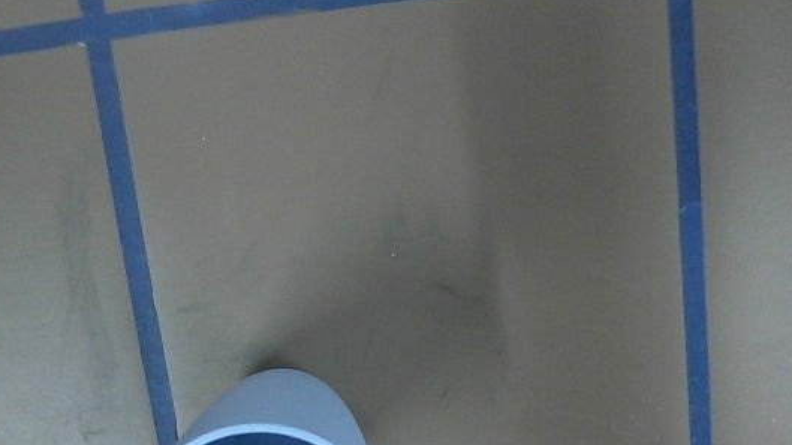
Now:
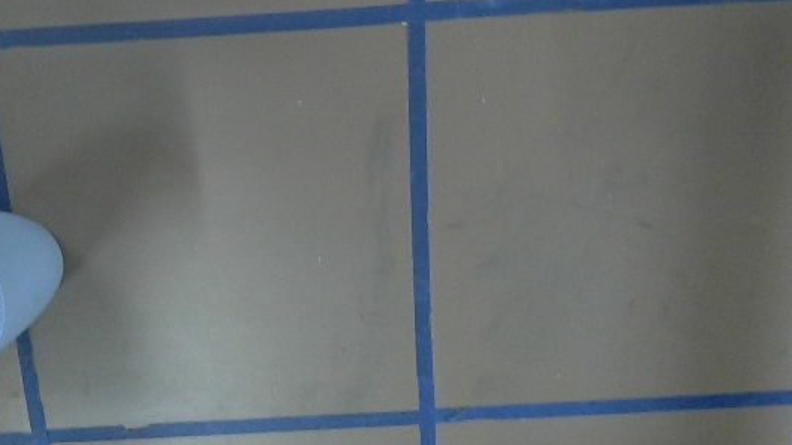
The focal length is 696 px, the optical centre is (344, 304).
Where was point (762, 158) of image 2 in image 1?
[592, 187]
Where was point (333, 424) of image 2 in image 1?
out of view
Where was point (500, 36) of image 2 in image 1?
[214, 53]
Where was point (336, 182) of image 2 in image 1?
[22, 261]
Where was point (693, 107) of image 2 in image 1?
[488, 127]
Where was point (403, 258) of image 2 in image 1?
[128, 356]
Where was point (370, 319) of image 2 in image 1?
[96, 441]
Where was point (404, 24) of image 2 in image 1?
[83, 45]
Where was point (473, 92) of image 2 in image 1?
[189, 129]
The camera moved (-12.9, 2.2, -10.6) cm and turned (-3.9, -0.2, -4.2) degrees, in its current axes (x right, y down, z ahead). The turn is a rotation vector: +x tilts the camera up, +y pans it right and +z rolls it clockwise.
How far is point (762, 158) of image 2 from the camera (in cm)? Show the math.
Same point in image 1: (592, 187)
Lens distortion: small
Corrected for the turn = (592, 187) rotated by (3.9, 0.2, 4.2) degrees = (608, 156)
Shift in x = 608 − 762 = -154 px
Pixels from centre = 608 − 344 = 264 px
Depth = (focal length × move right − pixels from centre × move ahead) / shift = (696 × (-12.9) − 264 × (-10.6)) / (-154) = (-8978.4 − (-2798.4)) / (-154) = -6180 / (-154) = 40.1 cm
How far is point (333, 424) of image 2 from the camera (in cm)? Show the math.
Same point in image 1: out of view, so can't triangulate
Depth ≈ 43.7 cm
